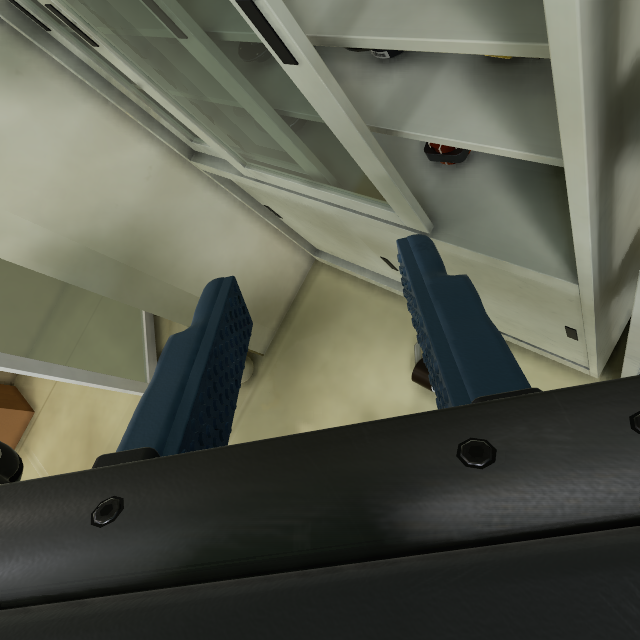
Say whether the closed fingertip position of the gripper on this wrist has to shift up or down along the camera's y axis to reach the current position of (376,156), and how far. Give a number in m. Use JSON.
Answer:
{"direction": "up", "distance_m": 0.201}

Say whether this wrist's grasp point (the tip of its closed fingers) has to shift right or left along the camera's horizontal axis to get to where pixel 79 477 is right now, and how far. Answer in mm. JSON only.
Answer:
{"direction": "left", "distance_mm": 37}

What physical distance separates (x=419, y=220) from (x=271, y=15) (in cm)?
40.7

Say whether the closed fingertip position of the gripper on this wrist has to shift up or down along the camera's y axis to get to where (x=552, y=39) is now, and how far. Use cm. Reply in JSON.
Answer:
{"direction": "up", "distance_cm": 16.1}

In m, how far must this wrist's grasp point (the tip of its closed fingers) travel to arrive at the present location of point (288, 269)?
1.58

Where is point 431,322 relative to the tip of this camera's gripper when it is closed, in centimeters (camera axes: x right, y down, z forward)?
(2.5, 1.3, -4.8)

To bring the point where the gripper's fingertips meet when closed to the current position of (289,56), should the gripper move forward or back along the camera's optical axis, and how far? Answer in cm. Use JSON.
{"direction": "forward", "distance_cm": 31.5}

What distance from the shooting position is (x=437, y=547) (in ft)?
0.17

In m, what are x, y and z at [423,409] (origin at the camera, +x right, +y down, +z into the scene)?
(0.319, 0.276, 1.427)

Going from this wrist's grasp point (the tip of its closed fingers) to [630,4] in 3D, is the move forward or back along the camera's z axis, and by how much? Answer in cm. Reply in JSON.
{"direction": "forward", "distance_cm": 16.3}

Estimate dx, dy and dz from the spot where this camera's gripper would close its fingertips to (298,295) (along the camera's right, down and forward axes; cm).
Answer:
(-8.4, -8.3, 164.7)

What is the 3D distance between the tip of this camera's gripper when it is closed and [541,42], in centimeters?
34.5

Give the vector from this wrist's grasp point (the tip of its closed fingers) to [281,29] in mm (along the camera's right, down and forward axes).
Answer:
(-36, -260, 281)

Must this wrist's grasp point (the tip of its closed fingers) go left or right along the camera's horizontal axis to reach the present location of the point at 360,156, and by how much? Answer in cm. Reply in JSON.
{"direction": "right", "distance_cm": 5.4}

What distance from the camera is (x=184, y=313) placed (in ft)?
4.72

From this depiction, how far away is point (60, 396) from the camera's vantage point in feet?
7.88

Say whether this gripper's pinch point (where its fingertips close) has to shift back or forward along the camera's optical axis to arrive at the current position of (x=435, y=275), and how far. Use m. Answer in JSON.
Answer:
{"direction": "back", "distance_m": 0.034}

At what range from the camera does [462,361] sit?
0.09 metres

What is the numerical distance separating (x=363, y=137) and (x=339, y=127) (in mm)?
32
